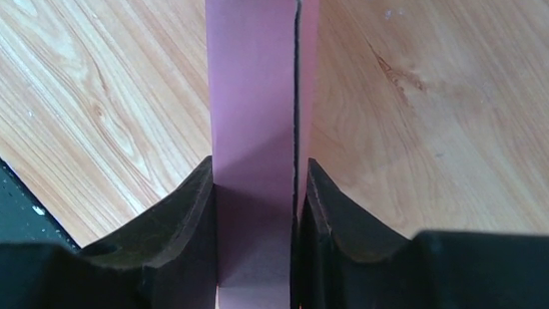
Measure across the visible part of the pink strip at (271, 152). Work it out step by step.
True span ≈ 2.3 cm
Endpoints: (213, 152), (307, 152)
Span in pixels = 307 − 213 = 94 px
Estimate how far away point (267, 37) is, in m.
0.091
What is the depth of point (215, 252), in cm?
11.4
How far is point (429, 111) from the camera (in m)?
0.175
